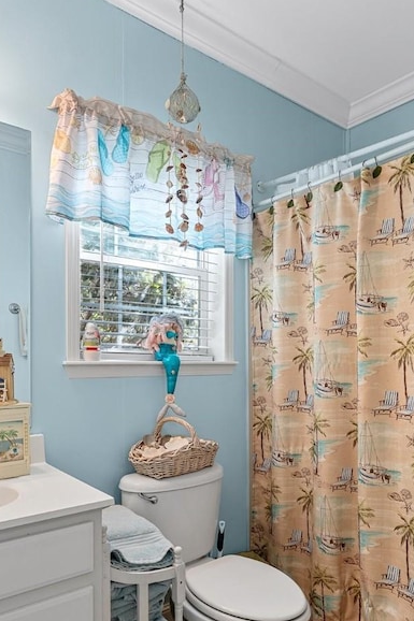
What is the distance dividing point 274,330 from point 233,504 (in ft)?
2.78

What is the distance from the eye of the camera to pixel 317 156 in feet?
8.84

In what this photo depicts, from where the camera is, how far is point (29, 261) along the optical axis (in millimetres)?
1615

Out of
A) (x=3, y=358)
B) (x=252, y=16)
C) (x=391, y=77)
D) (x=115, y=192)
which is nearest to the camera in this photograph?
(x=3, y=358)

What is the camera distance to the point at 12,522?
3.32ft

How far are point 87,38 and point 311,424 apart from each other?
5.76 feet

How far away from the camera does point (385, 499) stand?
5.49 ft

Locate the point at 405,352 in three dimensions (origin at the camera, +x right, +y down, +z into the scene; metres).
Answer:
(0.71, 0.16, 1.67)

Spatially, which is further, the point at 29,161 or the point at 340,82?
the point at 340,82

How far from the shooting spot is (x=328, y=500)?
1856mm

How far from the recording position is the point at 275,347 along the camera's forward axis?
2128 mm

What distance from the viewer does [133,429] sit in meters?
1.83

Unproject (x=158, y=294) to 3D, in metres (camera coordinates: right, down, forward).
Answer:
(-0.21, -0.06, 2.07)

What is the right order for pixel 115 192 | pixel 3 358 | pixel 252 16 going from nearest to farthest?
pixel 3 358
pixel 115 192
pixel 252 16

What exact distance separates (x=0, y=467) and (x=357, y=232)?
4.94 feet

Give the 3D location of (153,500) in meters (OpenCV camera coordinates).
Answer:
(-0.20, 0.70, 1.64)

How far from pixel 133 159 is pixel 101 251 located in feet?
1.23

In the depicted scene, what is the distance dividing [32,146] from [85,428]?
1008 millimetres

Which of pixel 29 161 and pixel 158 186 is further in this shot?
pixel 158 186

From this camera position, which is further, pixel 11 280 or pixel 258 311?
pixel 258 311

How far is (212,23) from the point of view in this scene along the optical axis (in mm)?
2095

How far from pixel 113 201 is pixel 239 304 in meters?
0.82

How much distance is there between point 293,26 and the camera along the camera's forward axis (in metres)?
2.15
